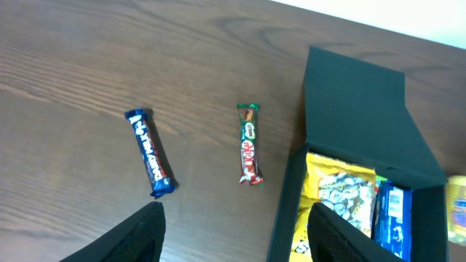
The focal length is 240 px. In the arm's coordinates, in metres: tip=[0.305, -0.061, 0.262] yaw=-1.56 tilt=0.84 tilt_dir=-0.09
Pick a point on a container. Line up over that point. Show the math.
Container: at (349, 124)
Where the gripper would land: (212, 222)
Offset right in the image ~ 0.203 m
Offset up in the image ~ 0.142 m
Image right, in the arm's axes = (cos(yaw), sin(yaw)) = (cos(-1.56), sin(-1.56)) = (0.011, -1.000)
Image up, in the arm's axes = (-sin(yaw), cos(yaw)) = (1.000, 0.011)
Move = offset right * image right + offset up * image up = 0.203 * (0.011, -1.000) + 0.142 * (1.000, 0.011) = (0.144, -0.201) m
Target = tip + move = (0.305, -0.061) + (0.144, -0.201) = (0.449, -0.262) m
Distance to move = sqrt(0.144**2 + (-0.201)**2) = 0.247 m
Lined up to begin with (within 0.02 m)? 0.247 >= 0.02, so no
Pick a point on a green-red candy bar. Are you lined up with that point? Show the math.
Green-red candy bar: at (248, 143)
Where the gripper would land: (212, 222)
Offset right in the image ~ 0.049 m
Offset up in the image ~ 0.115 m
Image right, in the arm's axes = (cos(yaw), sin(yaw)) = (cos(-1.56), sin(-1.56)) = (0.011, -1.000)
Image up, in the arm's axes = (-sin(yaw), cos(yaw)) = (1.000, 0.011)
Move = offset right * image right + offset up * image up = 0.049 * (0.011, -1.000) + 0.115 * (1.000, 0.011) = (0.116, -0.048) m
Target = tip + move = (0.305, -0.061) + (0.116, -0.048) = (0.421, -0.109) m
Distance to move = sqrt(0.116**2 + (-0.048)**2) = 0.126 m
Lined up (within 0.02 m)? 0.126 >= 0.02, so no
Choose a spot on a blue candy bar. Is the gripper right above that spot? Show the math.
Blue candy bar: at (151, 152)
Where the gripper would land: (212, 222)
Offset right in the image ~ -0.095 m
Offset up in the image ~ 0.095 m
Image right, in the arm's axes = (cos(yaw), sin(yaw)) = (cos(-1.56), sin(-1.56)) = (0.011, -1.000)
Image up, in the arm's axes = (-sin(yaw), cos(yaw)) = (1.000, 0.011)
Move = offset right * image right + offset up * image up = -0.095 * (0.011, -1.000) + 0.095 * (1.000, 0.011) = (0.094, 0.096) m
Target = tip + move = (0.305, -0.061) + (0.094, 0.096) = (0.399, 0.035) m
Distance to move = sqrt(0.094**2 + 0.096**2) = 0.134 m
Lined up (within 0.02 m)? 0.134 >= 0.02, so no
